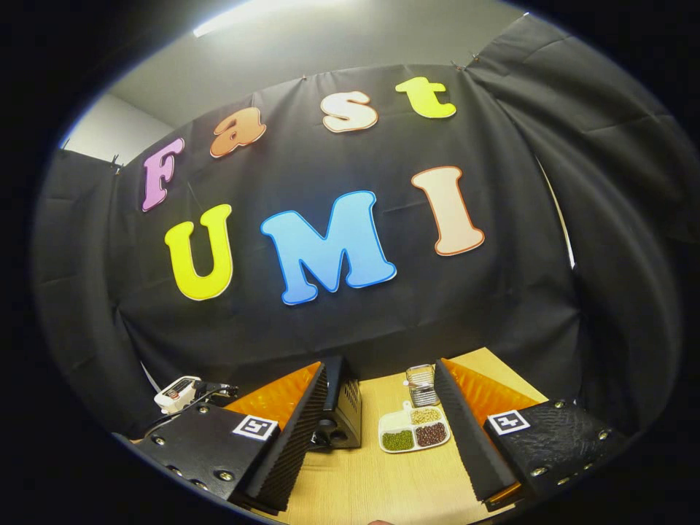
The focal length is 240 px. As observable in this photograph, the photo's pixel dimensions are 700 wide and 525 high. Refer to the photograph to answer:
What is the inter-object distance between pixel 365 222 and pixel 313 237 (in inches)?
6.13

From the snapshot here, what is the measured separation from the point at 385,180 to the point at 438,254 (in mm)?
296

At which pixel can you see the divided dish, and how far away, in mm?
[414,431], 369 mm

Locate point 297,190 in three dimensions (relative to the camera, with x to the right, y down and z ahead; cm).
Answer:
(-16.5, -24.7, 66.9)

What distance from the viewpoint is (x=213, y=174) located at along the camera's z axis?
67.5 cm

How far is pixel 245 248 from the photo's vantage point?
2.208ft

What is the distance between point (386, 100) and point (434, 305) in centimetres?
85.0

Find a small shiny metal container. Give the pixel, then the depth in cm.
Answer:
[421,386], 48.1 cm

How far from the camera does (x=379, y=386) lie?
24.10 inches

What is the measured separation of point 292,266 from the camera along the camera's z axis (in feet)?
2.179

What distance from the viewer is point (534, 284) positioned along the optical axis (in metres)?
0.596

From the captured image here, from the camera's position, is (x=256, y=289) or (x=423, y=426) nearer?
(x=423, y=426)

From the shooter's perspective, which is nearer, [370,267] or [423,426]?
[423,426]

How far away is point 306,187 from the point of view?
66.8 centimetres

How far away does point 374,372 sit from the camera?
65.9 centimetres

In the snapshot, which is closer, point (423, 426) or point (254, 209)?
point (423, 426)

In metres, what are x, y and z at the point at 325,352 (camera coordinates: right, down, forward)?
(-0.080, 0.311, 0.664)

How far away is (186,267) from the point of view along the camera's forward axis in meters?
0.661

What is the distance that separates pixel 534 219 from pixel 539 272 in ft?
0.668
